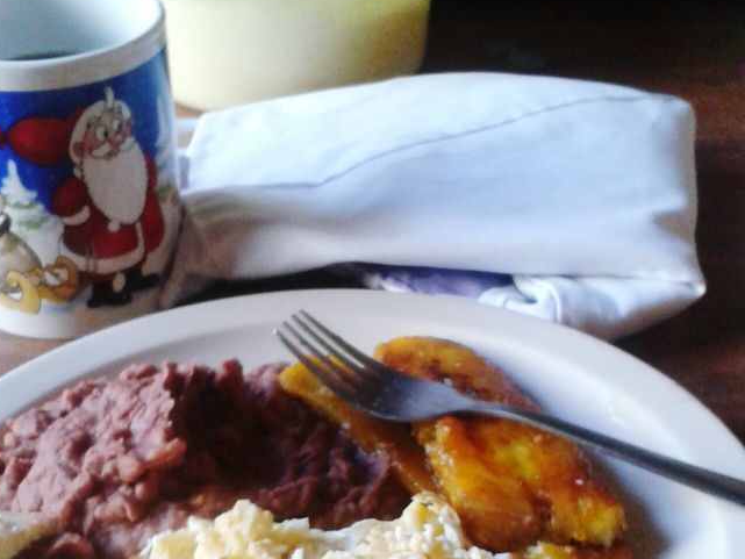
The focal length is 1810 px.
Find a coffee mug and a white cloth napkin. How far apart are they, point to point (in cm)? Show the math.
Coffee mug: pixel (48, 145), depth ≈ 55.0 cm
White cloth napkin: pixel (457, 193), depth ≈ 59.4 cm
Gap across the image ≈ 12.8 cm
Depth gap = 59.4 - 55.0 = 4.4 cm
Total distance = √(gap across the image² + depth gap²) = √(12.8² + 4.4²) = 13.5 cm
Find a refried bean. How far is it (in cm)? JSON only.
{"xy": [177, 461], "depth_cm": 50.1}
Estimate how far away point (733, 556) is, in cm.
47.1
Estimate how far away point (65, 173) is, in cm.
55.6
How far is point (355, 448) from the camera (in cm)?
52.4
